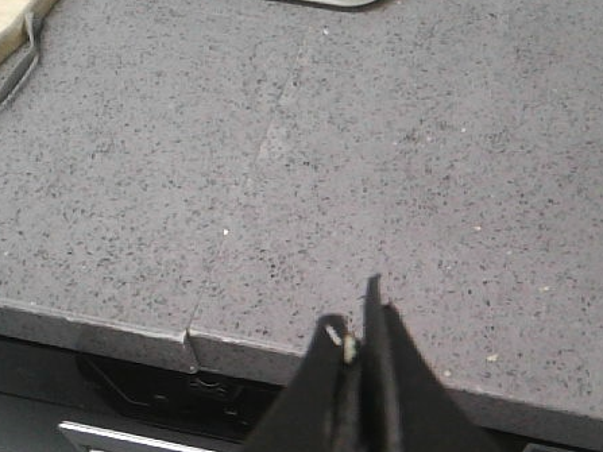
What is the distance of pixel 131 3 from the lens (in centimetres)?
46.3

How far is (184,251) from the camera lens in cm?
34.3

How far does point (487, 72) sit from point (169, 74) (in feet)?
0.660

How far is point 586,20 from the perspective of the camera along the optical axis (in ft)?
1.442

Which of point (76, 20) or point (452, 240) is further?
point (76, 20)

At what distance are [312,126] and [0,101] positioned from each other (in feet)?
0.605

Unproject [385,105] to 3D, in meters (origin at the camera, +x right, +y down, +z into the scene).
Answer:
(0.051, -0.073, 0.397)

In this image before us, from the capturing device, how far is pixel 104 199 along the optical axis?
14.33 inches

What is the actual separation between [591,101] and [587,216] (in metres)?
0.090

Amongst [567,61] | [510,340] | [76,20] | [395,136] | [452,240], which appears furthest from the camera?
[76,20]

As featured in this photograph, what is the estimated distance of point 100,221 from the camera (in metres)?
0.355

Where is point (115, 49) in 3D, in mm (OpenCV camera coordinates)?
(-120, -115, 435)

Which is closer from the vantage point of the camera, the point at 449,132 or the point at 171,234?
the point at 171,234

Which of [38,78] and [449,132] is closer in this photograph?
[449,132]

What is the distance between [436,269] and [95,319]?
16.5cm

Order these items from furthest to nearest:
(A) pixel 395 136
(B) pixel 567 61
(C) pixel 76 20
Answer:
(C) pixel 76 20
(B) pixel 567 61
(A) pixel 395 136

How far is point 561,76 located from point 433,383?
0.370m

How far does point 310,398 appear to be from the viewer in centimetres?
8.6

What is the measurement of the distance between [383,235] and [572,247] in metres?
0.097

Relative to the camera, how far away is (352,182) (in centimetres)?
36.4

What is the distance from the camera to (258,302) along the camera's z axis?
32.4 cm

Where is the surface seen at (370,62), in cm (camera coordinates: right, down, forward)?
(4.4, -10.5, 42.0)

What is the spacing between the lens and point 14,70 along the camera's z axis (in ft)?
1.350
